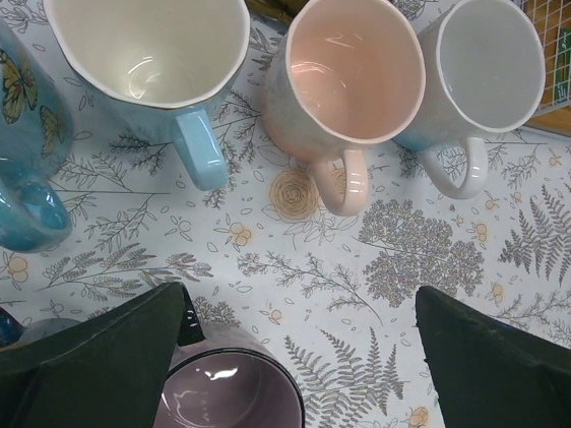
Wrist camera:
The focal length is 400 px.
### If the image gets a direction arrow showing which way the gripper must move to reach the light blue mug located at (x=152, y=50), does it point right or left?
A) right
B) left
B

### If this photo were mirrored horizontally, would the purple mug located at (x=224, y=419) appear to the left or right of the white mug located at (x=488, y=64)?
A) right
B) left
A

### If this photo were mirrored by mistake, on which side of the pink mug located at (x=353, y=74) would the white mug located at (x=488, y=64) appear, right or left?
A) left
B) right
A

### To place a cup beside the pink mug located at (x=353, y=74) on the side away from the light blue mug located at (x=152, y=50), should it go left or right of the pink mug located at (x=353, y=74) in the image?
A) left
B) right
B

### Plotting raw top-origin pixel (x, y) centers on a standard y-up chart, which point sits nearer the chart's top, the purple mug located at (x=224, y=419) or the light blue mug located at (x=152, y=50)?
A) the light blue mug
B) the purple mug
B

